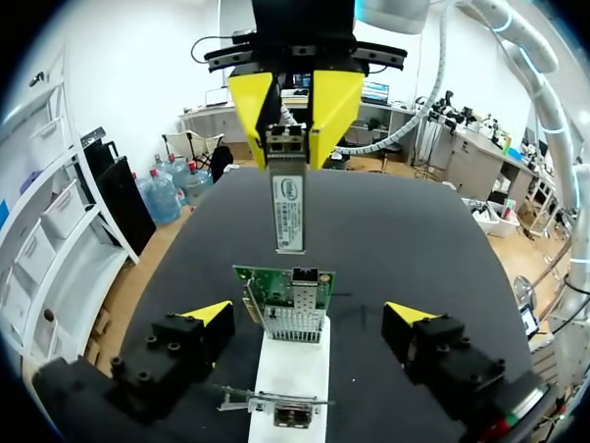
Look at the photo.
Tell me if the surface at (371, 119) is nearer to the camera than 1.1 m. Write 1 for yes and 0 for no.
0

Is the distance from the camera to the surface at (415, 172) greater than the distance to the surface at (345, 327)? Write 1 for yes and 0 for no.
1

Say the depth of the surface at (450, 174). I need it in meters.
1.55 m

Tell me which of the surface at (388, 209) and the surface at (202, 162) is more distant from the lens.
the surface at (202, 162)

